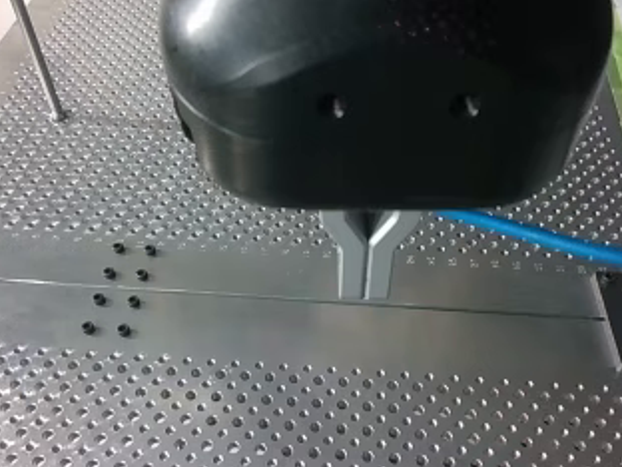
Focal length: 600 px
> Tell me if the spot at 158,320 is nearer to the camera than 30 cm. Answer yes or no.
no
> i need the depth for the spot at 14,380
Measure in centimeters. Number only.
48.5
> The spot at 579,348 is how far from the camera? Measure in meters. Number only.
0.509
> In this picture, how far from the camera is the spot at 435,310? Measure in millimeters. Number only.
535
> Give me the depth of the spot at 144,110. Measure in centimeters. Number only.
72.3
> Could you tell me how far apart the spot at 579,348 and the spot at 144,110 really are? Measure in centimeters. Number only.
53.2
